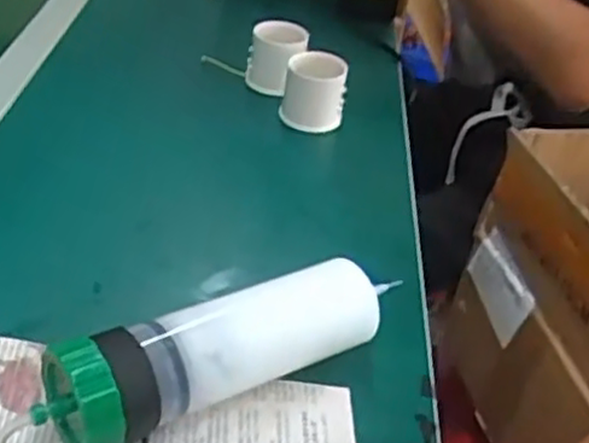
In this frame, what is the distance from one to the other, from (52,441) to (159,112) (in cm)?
39.2

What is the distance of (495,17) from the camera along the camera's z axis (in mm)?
780

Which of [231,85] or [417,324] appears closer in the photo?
[417,324]

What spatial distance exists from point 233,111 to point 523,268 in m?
0.306

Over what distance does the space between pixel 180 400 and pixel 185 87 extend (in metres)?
0.411

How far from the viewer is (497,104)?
109.5 cm

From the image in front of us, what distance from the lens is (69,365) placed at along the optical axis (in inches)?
14.38

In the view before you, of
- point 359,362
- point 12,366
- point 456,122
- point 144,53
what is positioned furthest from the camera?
point 456,122

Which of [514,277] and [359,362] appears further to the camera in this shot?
[514,277]

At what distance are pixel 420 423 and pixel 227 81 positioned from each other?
0.408 m

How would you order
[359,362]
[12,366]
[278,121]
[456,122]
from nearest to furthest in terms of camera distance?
[12,366] → [359,362] → [278,121] → [456,122]

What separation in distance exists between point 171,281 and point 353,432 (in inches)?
6.15

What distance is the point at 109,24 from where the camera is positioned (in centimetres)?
82.1

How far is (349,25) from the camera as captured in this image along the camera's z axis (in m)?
0.885

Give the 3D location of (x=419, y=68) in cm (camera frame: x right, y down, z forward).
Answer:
(37.1, -46.2, 242.3)

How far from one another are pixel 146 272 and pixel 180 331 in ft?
0.416

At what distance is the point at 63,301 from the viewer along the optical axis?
504 millimetres

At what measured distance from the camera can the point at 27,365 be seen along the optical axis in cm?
42.7

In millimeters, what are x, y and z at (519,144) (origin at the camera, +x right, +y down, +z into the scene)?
(203, -70, 742)

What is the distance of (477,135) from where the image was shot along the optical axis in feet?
3.618

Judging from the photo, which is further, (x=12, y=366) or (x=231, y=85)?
(x=231, y=85)

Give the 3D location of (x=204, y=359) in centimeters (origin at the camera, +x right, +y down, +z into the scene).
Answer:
(-4.6, 7.1, 40.1)

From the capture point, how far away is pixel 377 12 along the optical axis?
90.3cm
